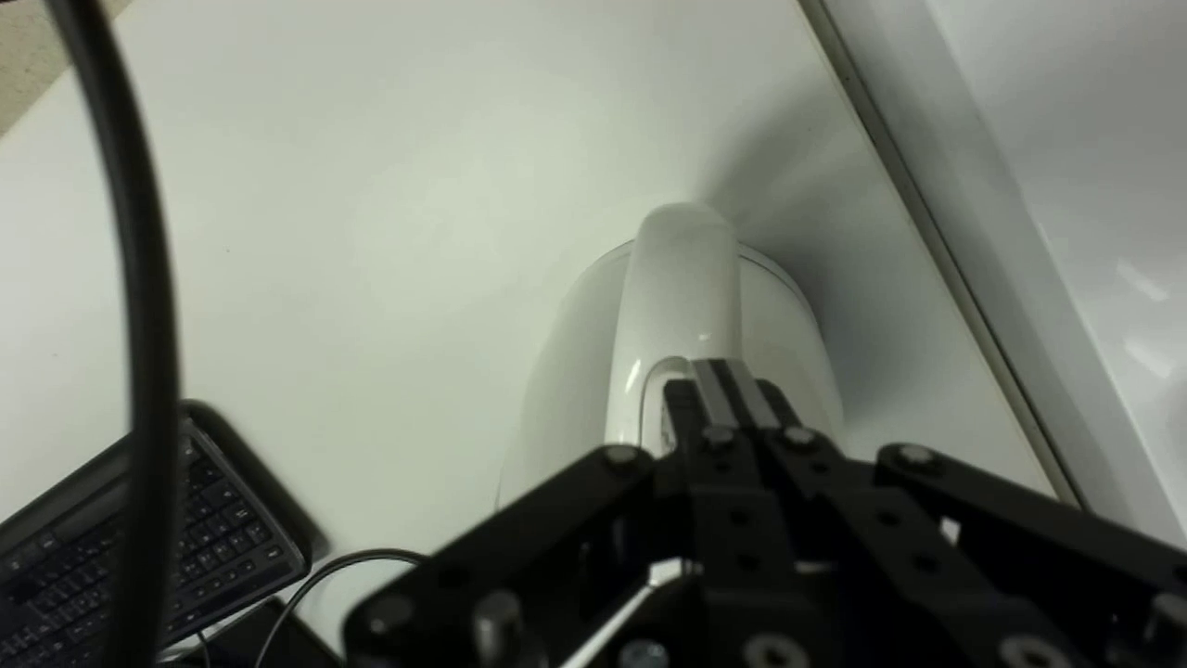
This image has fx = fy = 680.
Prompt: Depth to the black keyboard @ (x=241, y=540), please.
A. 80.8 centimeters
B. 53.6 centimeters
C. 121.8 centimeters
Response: B

